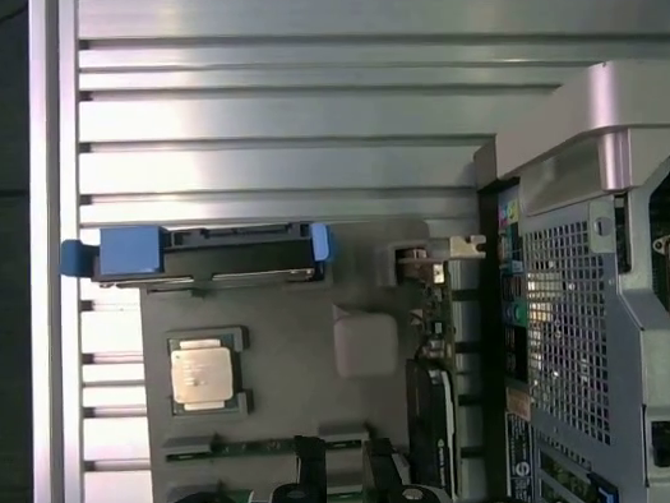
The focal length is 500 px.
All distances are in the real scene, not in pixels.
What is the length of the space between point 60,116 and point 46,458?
25.8 centimetres

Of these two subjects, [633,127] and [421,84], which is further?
[421,84]

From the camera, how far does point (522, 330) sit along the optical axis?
0.338 metres

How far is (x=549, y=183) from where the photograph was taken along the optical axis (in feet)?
0.995

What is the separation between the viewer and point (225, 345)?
1.169 feet

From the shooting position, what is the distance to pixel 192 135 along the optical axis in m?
0.383

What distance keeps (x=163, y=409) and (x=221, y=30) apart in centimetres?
29.1

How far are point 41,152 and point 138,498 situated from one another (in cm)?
27.0

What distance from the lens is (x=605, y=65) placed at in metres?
0.228

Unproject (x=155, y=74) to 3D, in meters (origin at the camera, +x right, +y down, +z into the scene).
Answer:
(-0.138, -0.136, 0.385)

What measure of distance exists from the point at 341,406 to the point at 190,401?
10.9 centimetres

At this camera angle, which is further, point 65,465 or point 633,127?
point 65,465

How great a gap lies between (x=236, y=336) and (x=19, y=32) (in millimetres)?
1271

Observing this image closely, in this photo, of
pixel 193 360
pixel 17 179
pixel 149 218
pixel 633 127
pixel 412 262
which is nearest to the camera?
pixel 633 127

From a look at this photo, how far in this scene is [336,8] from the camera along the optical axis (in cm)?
39.7

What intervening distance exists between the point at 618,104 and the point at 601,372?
126 mm

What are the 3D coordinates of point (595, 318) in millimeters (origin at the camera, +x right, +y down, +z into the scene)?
(130, 34, 253)

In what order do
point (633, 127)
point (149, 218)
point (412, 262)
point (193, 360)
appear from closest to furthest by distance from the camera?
point (633, 127), point (412, 262), point (193, 360), point (149, 218)

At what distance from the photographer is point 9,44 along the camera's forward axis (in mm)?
1221

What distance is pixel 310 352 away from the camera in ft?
1.211

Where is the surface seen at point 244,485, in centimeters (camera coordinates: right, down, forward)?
(-6.7, 17.2, 36.0)

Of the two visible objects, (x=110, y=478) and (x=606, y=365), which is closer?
(x=606, y=365)

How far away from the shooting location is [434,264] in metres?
0.302
